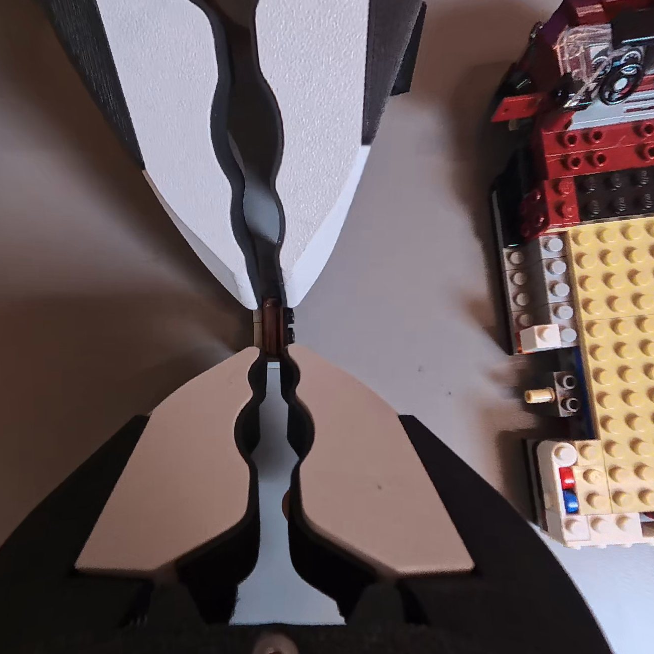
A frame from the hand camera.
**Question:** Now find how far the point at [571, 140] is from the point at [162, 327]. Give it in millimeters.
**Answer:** 163 millimeters

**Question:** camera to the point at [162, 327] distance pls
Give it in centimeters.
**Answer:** 16.5 centimeters

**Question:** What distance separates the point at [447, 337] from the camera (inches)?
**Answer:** 6.7 inches

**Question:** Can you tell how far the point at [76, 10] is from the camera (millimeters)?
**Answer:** 101 millimeters

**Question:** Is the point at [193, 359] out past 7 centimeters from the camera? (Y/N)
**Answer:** Y

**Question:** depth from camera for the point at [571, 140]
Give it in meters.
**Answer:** 0.158 meters

